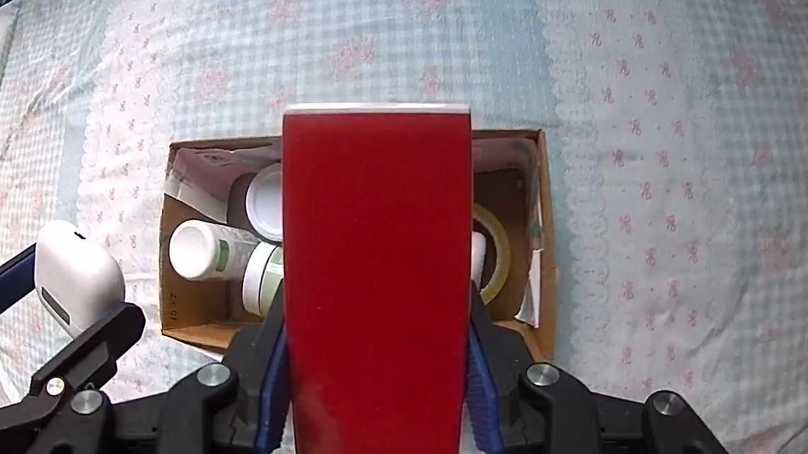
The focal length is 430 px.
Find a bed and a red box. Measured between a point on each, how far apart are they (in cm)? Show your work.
Bed: at (692, 39), depth: about 34.0 cm
Red box: at (377, 308), depth: about 8.8 cm
Offset in the image plane: about 37.3 cm
Depth offset = 34.0 - 8.8 = 25.2 cm
Distance = sqrt(offset in the image plane^2 + depth offset^2) = sqrt(37.3^2 + 25.2^2) = 45.0 cm
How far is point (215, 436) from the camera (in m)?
0.062
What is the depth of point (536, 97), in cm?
37.6
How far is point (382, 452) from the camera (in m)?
0.088
